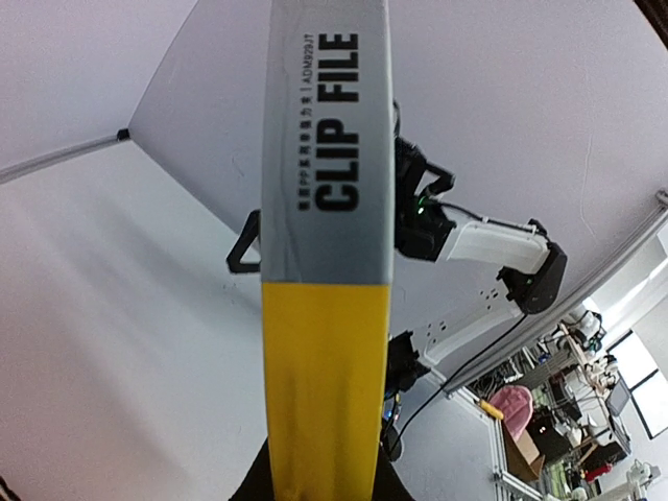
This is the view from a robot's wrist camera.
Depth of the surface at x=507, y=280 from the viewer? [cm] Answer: 51.7 cm
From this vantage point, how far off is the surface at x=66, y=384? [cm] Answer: 33.1 cm
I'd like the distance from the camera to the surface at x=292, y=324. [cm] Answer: 5.3 cm
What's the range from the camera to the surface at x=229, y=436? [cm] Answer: 43.7 cm
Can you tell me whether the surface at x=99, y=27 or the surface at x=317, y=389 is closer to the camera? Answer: the surface at x=317, y=389
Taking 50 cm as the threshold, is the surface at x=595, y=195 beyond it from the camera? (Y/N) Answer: Y
